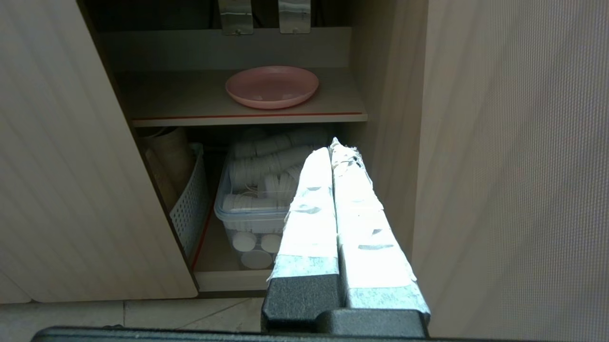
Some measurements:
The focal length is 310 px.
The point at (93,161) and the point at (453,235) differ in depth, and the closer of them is the point at (453,235).
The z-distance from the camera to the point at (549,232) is 20 centimeters.
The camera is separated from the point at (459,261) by 31 centimeters.
